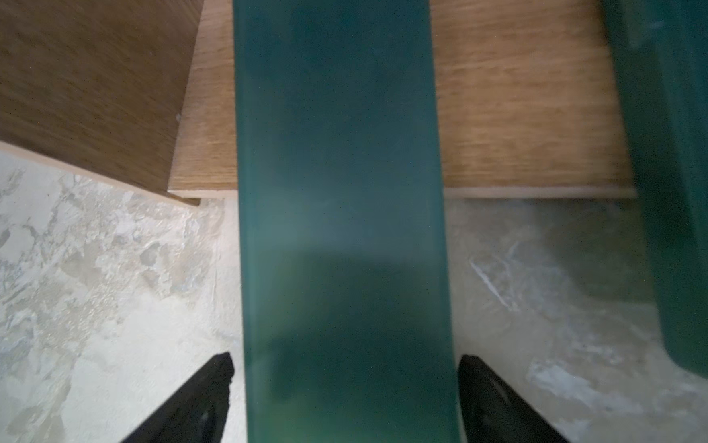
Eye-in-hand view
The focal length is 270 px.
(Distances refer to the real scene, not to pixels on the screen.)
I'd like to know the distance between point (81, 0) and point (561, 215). 20.3 centimeters or so.
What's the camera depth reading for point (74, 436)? It's roughly 14.7 centimeters from the lens.
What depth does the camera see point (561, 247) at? 11.3 centimeters.
